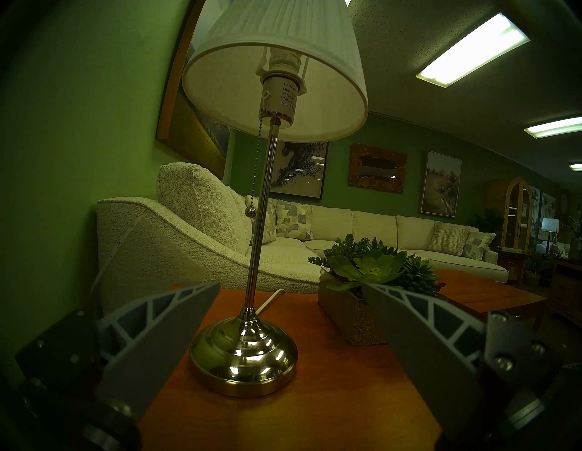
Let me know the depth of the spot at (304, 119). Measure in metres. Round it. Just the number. 0.33
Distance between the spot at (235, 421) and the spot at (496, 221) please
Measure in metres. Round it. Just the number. 4.38
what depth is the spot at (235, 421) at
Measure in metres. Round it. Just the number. 0.20
